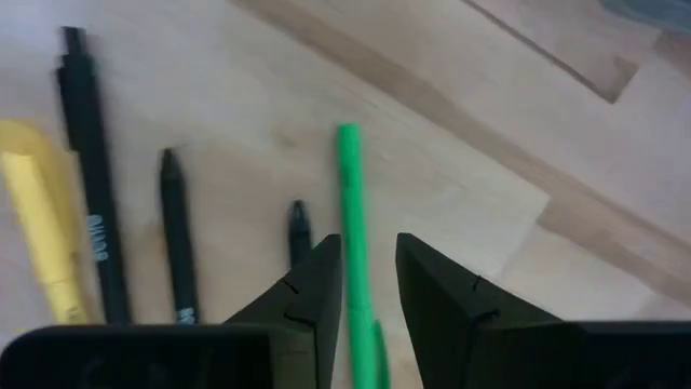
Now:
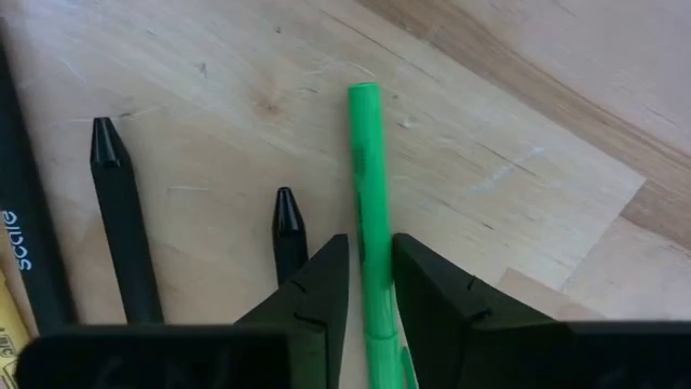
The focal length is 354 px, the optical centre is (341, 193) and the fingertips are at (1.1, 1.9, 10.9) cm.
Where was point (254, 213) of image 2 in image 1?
[272, 219]
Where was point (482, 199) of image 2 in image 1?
[437, 209]
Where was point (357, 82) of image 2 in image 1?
[346, 124]
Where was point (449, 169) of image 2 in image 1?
[413, 187]
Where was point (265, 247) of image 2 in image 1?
[281, 243]
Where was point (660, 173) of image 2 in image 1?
[562, 194]
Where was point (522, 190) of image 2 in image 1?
[465, 203]
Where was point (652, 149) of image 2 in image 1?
[556, 178]
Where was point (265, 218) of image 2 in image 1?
[281, 222]
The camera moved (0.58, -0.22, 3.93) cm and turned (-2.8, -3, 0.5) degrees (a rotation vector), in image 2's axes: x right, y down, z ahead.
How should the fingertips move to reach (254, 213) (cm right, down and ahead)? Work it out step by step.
In image 1: (272, 219)
Lens distortion: small
With the camera's turn undone = (272, 219) rotated by (2.8, 3, -0.5) degrees = (291, 202)
Disparity in x = 291 − 254 = 37 px
Pixels from centre = 291 − 341 = -50 px
Depth = (focal length × move right − pixels from centre × move ahead) / disparity = (354 × 0.58 − (-50) × 3.93) / 37 = (205.32 − (-196.5)) / 37 = 401.82 / 37 = 10.9 cm
Right of the camera = (x − centre x) × depth / focal length = (254 − 341) × 10.9 / 354 = -2.7 cm
Down from the camera = (y − centre y) × depth / focal length = (213 − 193) × 10.9 / 354 = 0.6 cm
Offset = (right, down, depth) − fingertips = (-2.7, 0.6, 10.9) − (1.1, 1.9, 10.9) = (-3.8, -1.3, 0.0) cm
Would the fingertips close on that exact spot? maybe
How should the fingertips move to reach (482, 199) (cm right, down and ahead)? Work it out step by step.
In image 1: (437, 209)
Lens distortion: small
With the camera's turn undone = (437, 209) rotated by (2.8, 3, -0.5) degrees = (457, 191)
Disparity in x = 457 − 482 = -25 px
Pixels from centre = 457 − 341 = 116 px
Depth = (focal length × move right − pixels from centre × move ahead) / disparity = (354 × 0.58 − 116 × 3.93) / (-25) = (205.32 − 455.88) / (-25) = -250.56 / (-25) = 10.0 cm
Right of the camera = (x − centre x) × depth / focal length = (482 − 341) × 10.0 / 354 = 4.0 cm
Down from the camera = (y − centre y) × depth / focal length = (199 − 193) × 10.0 / 354 = 0.2 cm
Offset = (right, down, depth) − fingertips = (4.0, 0.2, 10.0) − (1.1, 1.9, 10.9) = (2.9, -1.7, -0.9) cm
Would the fingertips close on that exact spot? no
